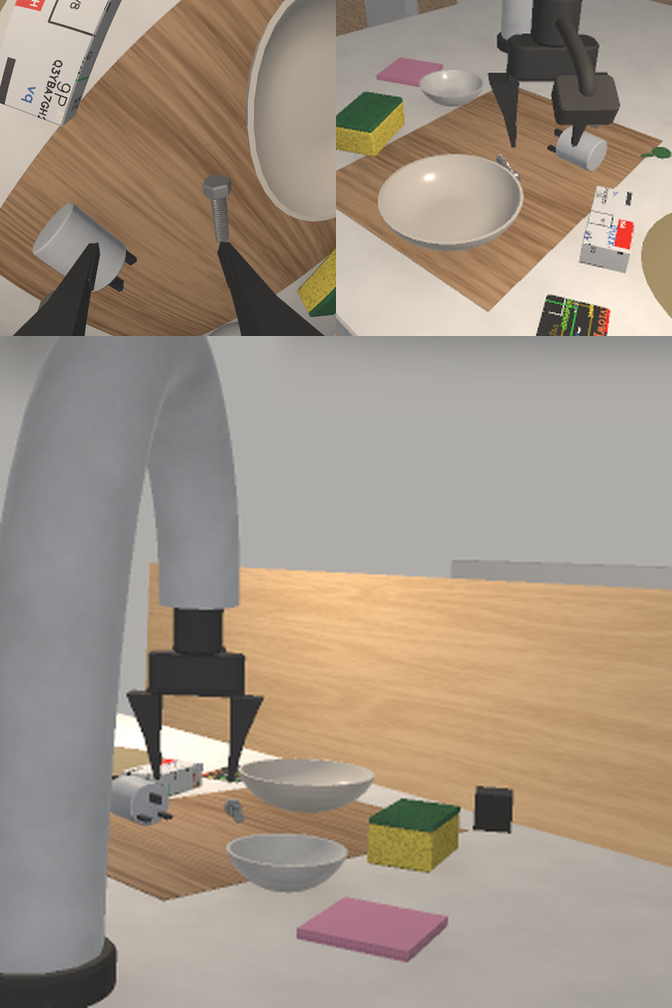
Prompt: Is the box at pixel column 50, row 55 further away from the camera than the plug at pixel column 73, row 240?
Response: Nope

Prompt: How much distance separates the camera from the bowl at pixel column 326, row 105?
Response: Roughly 5.2 in

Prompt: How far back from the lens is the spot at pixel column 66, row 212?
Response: Roughly 5.0 in

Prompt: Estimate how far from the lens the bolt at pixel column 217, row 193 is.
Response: Roughly 5.3 in

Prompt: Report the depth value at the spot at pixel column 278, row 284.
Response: Roughly 8.3 in

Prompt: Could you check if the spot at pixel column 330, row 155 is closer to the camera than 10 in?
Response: Yep

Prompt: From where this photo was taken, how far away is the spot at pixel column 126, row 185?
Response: Roughly 5.7 in

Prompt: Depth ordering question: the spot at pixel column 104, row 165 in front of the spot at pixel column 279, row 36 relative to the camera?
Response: Nope

